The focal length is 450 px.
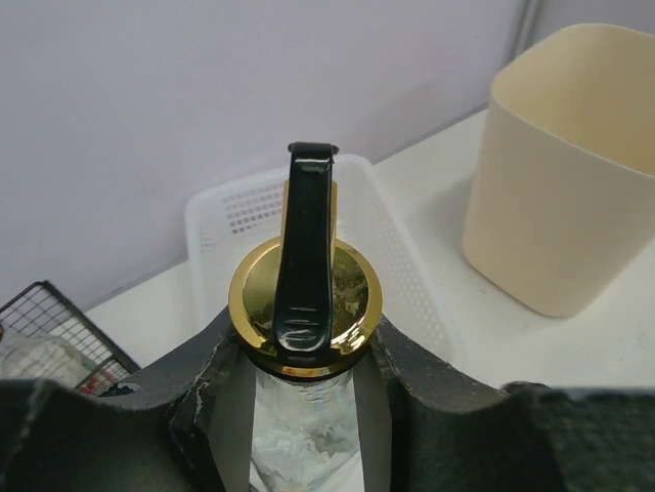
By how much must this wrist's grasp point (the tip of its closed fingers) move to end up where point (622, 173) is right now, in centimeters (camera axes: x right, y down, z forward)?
(24.6, -7.9, 21.7)

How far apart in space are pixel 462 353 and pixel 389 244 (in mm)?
174

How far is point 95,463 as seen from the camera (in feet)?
0.13

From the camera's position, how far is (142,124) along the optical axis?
20.32 inches

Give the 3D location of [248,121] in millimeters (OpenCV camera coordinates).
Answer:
(-107, -167, 596)

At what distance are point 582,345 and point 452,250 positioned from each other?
204 millimetres

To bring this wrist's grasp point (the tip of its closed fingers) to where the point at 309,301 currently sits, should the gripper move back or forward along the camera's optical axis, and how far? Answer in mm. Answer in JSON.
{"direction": "back", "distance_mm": 52}

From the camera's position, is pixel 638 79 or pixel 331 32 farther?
pixel 331 32

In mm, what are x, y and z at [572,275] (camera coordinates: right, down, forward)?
(270, 32, 497)

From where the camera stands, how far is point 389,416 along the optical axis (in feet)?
0.25

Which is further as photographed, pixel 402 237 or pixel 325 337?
pixel 402 237

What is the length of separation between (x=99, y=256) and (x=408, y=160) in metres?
0.52

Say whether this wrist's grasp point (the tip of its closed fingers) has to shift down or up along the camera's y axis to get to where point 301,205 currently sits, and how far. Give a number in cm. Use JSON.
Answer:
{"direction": "up", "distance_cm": 3.0}

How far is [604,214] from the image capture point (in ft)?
1.34

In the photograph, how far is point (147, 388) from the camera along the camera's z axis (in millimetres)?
70

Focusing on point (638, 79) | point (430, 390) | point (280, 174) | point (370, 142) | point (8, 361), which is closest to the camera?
point (430, 390)

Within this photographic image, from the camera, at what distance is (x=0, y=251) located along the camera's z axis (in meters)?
0.52

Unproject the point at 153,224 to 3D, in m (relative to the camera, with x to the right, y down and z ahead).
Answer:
(-0.249, -0.030, 0.625)

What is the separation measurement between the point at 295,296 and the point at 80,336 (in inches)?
25.13

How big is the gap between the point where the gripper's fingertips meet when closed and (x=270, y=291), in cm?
3.7

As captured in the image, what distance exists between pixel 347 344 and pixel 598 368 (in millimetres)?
554

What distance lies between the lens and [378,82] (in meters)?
0.68

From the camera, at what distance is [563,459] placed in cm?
3.1

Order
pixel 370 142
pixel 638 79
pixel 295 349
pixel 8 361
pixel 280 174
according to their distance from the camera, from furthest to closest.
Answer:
pixel 370 142 → pixel 280 174 → pixel 638 79 → pixel 8 361 → pixel 295 349

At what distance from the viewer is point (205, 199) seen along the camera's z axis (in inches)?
23.89

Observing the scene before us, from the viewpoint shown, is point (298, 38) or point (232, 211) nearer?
point (298, 38)

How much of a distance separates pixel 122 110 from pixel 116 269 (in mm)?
253
